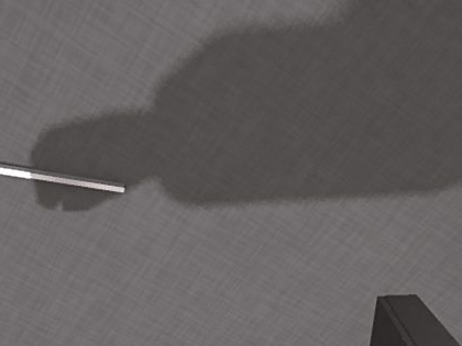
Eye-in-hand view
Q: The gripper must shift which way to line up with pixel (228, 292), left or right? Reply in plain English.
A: With the gripper as reference, pixel (228, 292) sits to the right.
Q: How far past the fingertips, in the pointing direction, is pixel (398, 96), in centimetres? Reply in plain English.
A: Depth-wise, along the approach, pixel (398, 96) lies in front of the fingers by 7.8 centimetres.
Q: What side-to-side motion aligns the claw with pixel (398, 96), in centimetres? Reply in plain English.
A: To line the gripper up with pixel (398, 96), it needs to move 8.3 centimetres right.
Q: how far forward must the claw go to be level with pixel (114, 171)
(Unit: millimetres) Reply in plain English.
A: The along-axis distance from the fingertips to pixel (114, 171) works out to 72 millimetres.
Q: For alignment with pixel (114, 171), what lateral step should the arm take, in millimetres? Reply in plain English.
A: In the left-right direction, pixel (114, 171) is displaced from the claw by 26 millimetres left.
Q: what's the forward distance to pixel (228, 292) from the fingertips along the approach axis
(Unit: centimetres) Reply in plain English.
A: Along where the gripper points, the separation between its tips and pixel (228, 292) is 7.3 centimetres.
